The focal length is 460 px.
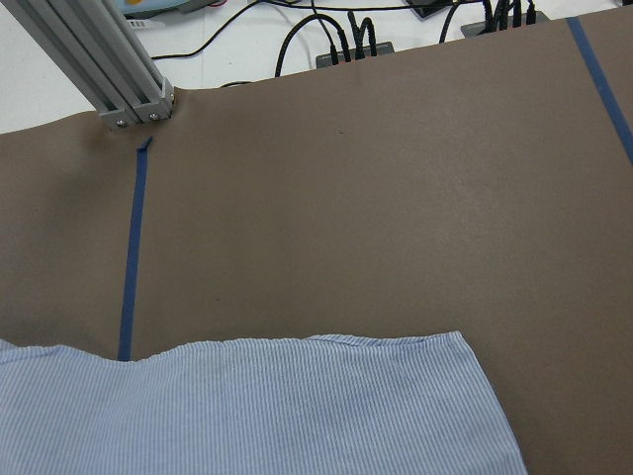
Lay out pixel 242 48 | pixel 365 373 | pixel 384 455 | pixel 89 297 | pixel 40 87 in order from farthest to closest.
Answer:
pixel 40 87, pixel 242 48, pixel 89 297, pixel 365 373, pixel 384 455

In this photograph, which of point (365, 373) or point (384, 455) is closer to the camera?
point (384, 455)

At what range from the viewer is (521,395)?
0.28m

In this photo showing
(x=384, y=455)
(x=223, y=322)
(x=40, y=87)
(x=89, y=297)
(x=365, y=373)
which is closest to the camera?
(x=384, y=455)

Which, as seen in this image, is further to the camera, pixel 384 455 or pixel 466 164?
pixel 466 164

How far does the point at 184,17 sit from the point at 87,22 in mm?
367

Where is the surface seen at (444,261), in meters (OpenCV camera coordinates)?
(0.092, 0.019, 0.331)

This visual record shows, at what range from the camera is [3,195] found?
1.432 feet

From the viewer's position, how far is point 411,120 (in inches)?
15.38

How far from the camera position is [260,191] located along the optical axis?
387 mm

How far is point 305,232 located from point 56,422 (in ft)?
0.73

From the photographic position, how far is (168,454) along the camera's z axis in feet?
0.99

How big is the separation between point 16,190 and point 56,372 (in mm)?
199

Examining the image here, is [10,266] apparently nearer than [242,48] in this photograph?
Yes

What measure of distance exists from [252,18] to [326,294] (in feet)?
1.55

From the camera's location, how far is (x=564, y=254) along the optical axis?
1.043ft

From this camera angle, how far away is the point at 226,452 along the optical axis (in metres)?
0.30

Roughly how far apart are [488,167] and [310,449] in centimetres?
24.4

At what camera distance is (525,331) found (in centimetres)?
30.1

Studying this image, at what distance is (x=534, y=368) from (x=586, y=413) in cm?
3.6

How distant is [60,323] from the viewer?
0.37 metres

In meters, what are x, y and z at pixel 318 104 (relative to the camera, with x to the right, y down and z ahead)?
(0.001, -0.120, 0.416)

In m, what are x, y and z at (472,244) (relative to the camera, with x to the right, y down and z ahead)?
(0.112, 0.007, 0.333)
